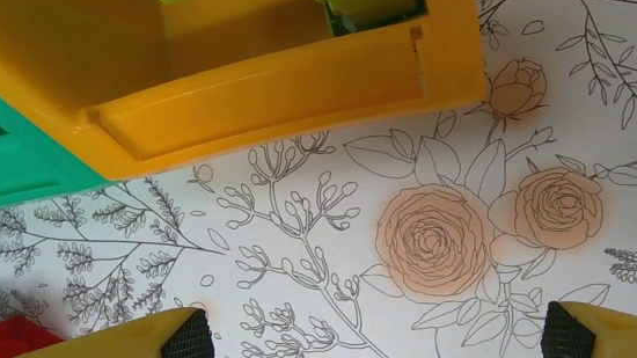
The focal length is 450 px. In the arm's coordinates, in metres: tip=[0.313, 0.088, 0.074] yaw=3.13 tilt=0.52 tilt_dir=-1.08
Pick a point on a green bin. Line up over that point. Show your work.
Green bin: pixel (27, 166)
Spot straight below the gripper: (423, 259)
Offset right in the image ≈ -0.122 m
Offset up in the image ≈ 0.034 m
Image right, in the arm's axes = (cos(yaw), sin(yaw)) = (cos(3.13), sin(3.13)) = (-1.000, 0.012)
Image up, in the arm's axes = (-sin(yaw), cos(yaw)) = (-0.012, -1.000)
Move = offset right × image right + offset up × image up = -0.122 × (-1.000, 0.012) + 0.034 × (-0.012, -1.000) = (0.122, -0.035) m
Goal = tip + move = (0.313, 0.088) + (0.122, -0.035) = (0.435, 0.053) m
Distance to move = √(0.122² + (-0.035)²) = 0.127 m
Lined up before the move (within 0.02 m)? 0.127 ≥ 0.02, so no
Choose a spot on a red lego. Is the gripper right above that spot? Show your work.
Red lego: pixel (15, 334)
Spot straight below the gripper: (423, 259)
Offset right in the image ≈ -0.173 m
Offset up in the image ≈ -0.037 m
Image right, in the arm's axes = (cos(yaw), sin(yaw)) = (cos(3.13), sin(3.13)) = (-1.000, 0.012)
Image up, in the arm's axes = (-sin(yaw), cos(yaw)) = (-0.012, -1.000)
Move = offset right × image right + offset up × image up = -0.173 × (-1.000, 0.012) + (-0.037) × (-0.012, -1.000) = (0.173, 0.035) m
Goal = tip + move = (0.313, 0.088) + (0.173, 0.035) = (0.486, 0.123) m
Distance to move = √(0.173² + 0.035²) = 0.177 m
Lined up (within 0.02 m)? 0.177 ≥ 0.02, so no
